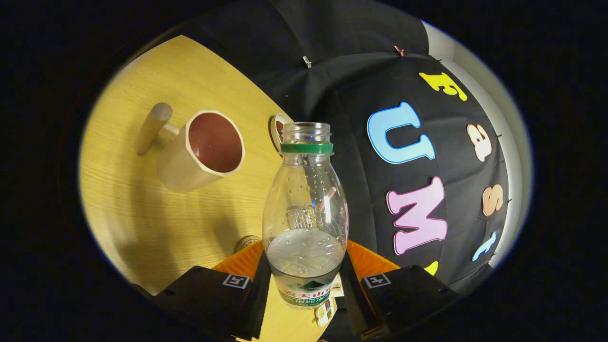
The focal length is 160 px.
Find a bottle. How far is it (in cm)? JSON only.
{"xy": [305, 221], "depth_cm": 9.0}
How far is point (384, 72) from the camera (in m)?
0.642
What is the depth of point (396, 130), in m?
0.591
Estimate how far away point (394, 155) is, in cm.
58.5
